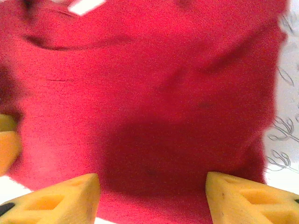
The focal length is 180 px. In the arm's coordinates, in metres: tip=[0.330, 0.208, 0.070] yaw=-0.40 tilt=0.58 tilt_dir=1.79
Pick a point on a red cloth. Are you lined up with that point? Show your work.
Red cloth: pixel (154, 93)
Going straight down, the gripper lands at: (164, 170)
Gap right in the picture ≈ -0.005 m
Gap up in the picture ≈ 0.048 m
Picture right, in the arm's axes = (cos(yaw), sin(yaw)) = (cos(-0.40), sin(-0.40)) = (0.921, -0.389)
Picture up, in the arm's axes = (-sin(yaw), cos(yaw)) = (0.389, 0.921)
Move = gap right × picture right + gap up × picture up = -0.005 × (0.921, -0.389) + 0.048 × (0.389, 0.921) = (0.014, 0.046) m
Target = tip + move = (0.330, 0.208) + (0.014, 0.046) = (0.344, 0.254) m
Length of the move = √(0.014² + 0.046²) = 0.048 m
Lined up (within 0.02 m)? 0.048 ≥ 0.02, so no
